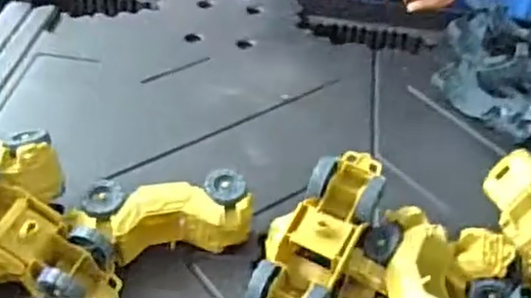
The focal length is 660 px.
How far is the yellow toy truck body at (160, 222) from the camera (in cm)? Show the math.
Edges: (67, 214), (252, 198)
True size ≈ 17.3 cm
Size in pixels = √((252 - 67)² + (214 - 198)²) = 186 px
Distance from the camera = focal length · true size / size in pixels = 660 · 17.3 / 186 = 61.4 cm
